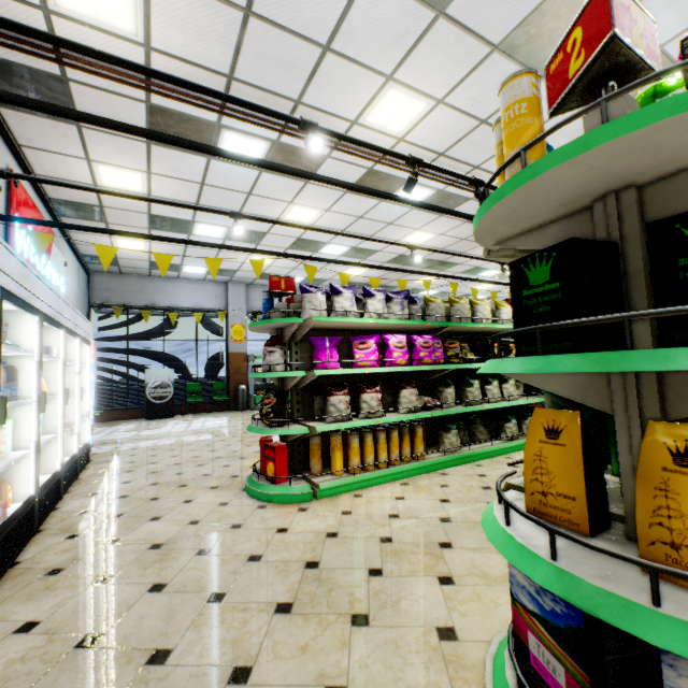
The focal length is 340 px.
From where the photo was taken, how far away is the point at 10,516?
250cm

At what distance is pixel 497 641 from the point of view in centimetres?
152

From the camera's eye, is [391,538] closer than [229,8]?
Yes

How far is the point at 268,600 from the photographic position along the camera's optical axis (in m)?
2.02

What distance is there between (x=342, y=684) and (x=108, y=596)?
160 centimetres

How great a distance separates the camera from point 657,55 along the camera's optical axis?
1195 mm

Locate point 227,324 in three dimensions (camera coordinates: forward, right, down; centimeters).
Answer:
(1348, -457, -78)

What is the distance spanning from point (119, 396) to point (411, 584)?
40.0ft

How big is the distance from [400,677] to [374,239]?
4.97 m

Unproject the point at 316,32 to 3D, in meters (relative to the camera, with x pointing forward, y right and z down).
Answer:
(3.75, -0.30, -3.39)

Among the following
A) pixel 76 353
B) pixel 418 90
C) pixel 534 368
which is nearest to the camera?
pixel 534 368

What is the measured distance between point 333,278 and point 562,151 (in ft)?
42.6

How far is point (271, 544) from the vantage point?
2682 millimetres

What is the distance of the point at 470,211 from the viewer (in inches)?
324

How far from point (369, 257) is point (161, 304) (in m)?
7.61

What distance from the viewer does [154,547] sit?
271cm

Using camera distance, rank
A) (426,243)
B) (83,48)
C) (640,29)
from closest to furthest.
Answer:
(640,29) → (83,48) → (426,243)

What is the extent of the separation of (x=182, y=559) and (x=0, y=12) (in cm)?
542

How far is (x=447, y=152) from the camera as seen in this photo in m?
5.93

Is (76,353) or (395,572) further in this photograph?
(76,353)

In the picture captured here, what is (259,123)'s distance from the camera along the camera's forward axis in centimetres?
473

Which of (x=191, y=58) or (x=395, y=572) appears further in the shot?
(x=191, y=58)

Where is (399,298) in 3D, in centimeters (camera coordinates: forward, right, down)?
(452, 73, -60)
